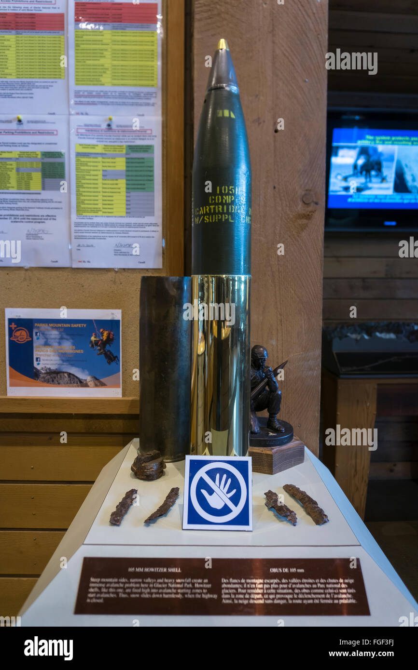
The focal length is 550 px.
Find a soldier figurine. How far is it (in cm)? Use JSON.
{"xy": [265, 393], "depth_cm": 111.0}
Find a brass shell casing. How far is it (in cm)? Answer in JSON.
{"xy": [220, 364], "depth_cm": 98.2}
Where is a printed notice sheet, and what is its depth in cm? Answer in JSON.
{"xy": [115, 192], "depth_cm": 137.4}
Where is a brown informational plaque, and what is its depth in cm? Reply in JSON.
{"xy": [221, 587], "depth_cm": 78.6}
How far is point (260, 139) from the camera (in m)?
1.298
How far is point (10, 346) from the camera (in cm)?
141.4
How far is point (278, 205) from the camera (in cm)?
131.2
